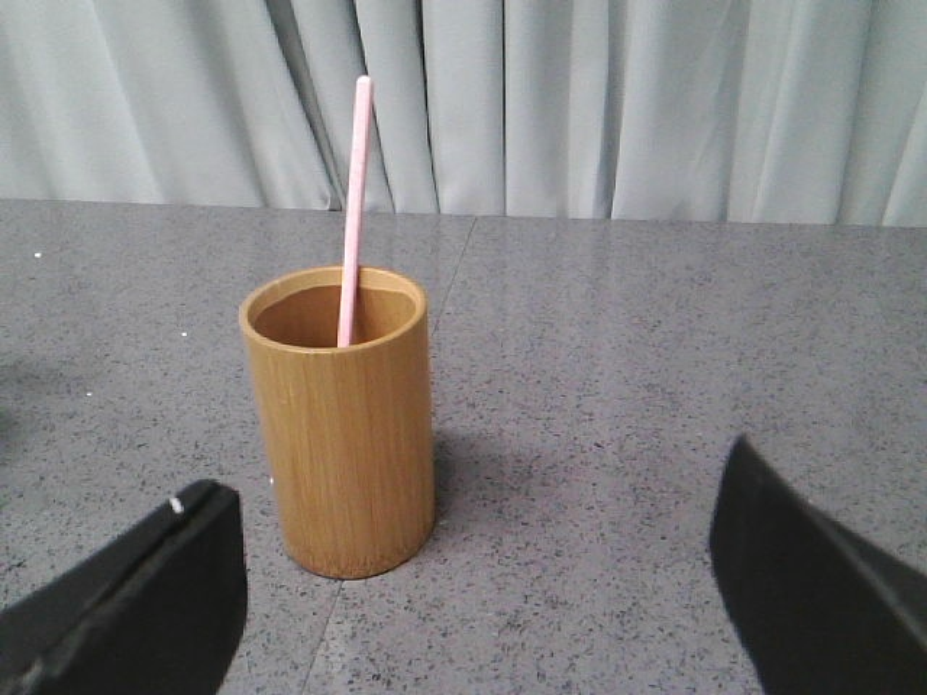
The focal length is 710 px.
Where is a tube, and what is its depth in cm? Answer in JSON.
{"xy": [345, 435], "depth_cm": 30.0}
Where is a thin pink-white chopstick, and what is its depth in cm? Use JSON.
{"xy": [354, 201], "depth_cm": 32.4}
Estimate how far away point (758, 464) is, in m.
0.11
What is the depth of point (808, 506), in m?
0.10
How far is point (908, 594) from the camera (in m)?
0.08
